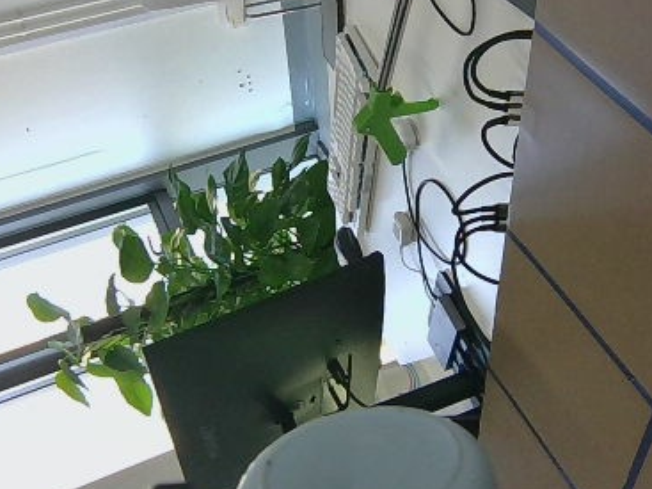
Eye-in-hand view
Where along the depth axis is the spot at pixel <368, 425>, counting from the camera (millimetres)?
About 190 millimetres
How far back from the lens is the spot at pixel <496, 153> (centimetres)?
About 83.6 centimetres
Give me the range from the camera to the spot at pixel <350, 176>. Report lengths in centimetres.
About 146.3 centimetres
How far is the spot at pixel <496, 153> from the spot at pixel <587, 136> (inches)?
About 7.6 inches
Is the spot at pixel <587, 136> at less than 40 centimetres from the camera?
No
